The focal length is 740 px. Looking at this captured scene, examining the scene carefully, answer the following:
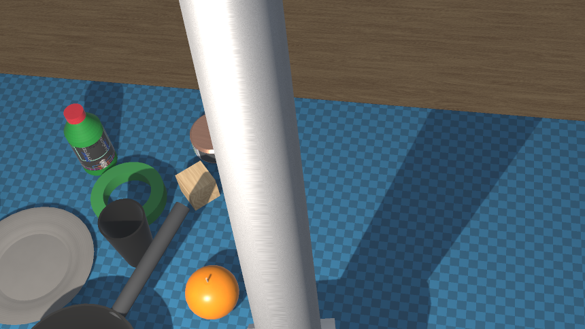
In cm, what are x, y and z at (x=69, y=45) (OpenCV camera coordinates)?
(-81.0, -43.3, 268.3)

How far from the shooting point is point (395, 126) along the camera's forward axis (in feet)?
3.975

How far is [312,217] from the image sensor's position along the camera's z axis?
1.131 m

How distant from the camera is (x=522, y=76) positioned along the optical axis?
7.950 feet

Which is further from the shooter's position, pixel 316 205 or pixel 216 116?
pixel 316 205

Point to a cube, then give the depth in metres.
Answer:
(198, 185), 1.127 metres

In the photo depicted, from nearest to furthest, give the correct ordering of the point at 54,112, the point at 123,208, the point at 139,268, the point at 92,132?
the point at 139,268 < the point at 123,208 < the point at 92,132 < the point at 54,112

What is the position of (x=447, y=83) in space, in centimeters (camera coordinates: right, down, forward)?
(51.0, -26.8, 243.4)

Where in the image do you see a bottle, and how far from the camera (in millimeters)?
(88, 140), 1133 millimeters

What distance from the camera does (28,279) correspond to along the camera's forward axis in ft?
3.640

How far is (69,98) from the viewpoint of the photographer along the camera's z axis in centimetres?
130.7

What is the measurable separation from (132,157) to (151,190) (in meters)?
0.098

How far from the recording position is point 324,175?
1.171 metres

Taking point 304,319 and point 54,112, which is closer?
point 304,319

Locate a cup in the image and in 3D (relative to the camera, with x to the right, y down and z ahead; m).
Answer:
[122, 226], at (-0.250, 0.091, 1.089)

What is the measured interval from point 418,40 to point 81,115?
1660mm

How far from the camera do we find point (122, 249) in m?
1.043

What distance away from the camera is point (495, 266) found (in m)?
1.059

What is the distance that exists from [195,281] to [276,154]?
1.510 feet

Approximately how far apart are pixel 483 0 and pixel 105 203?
1.878 meters
